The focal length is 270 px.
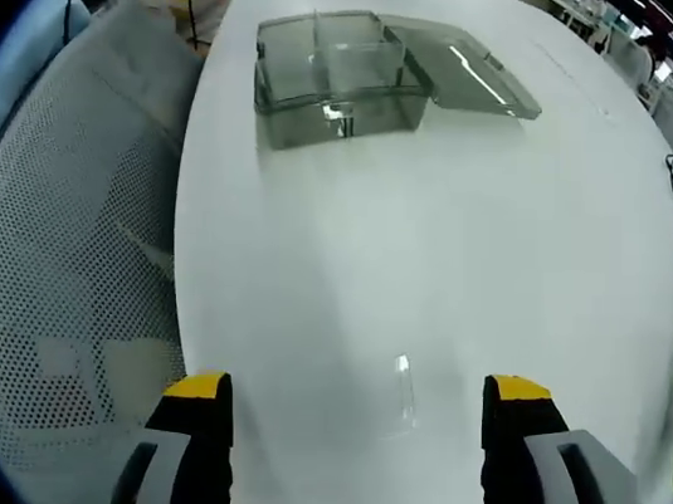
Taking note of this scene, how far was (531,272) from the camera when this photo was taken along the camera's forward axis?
0.145 m

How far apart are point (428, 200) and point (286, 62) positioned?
0.675 feet

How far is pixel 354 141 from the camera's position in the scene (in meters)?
0.180

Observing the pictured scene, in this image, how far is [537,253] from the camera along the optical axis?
5.85 inches

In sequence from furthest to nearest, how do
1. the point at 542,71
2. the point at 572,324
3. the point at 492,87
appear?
the point at 542,71, the point at 492,87, the point at 572,324

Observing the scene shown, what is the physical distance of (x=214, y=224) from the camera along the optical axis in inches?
6.43

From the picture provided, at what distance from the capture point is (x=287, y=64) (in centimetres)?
21.8

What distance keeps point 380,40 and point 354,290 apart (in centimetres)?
22.8

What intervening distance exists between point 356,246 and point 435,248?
1.89 inches

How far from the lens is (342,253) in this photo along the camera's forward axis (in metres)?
0.154

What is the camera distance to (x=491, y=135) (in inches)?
7.24

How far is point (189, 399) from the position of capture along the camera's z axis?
3.15 inches

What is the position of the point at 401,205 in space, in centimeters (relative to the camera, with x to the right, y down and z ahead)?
(4.1, -3.0, 16.3)

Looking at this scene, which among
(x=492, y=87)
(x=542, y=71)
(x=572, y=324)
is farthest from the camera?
(x=542, y=71)

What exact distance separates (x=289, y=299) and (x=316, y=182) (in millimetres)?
77

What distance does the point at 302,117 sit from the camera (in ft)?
0.482

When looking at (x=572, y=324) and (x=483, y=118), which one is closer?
(x=572, y=324)

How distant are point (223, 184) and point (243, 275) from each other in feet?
0.231

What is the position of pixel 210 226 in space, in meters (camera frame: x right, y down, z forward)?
(-0.084, -0.017, 0.163)

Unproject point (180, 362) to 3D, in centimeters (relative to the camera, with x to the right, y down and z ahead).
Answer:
(-10.5, 7.2, 14.4)

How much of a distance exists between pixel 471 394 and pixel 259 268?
0.145m

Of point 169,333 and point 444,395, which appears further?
point 169,333

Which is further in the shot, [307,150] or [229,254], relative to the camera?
[307,150]
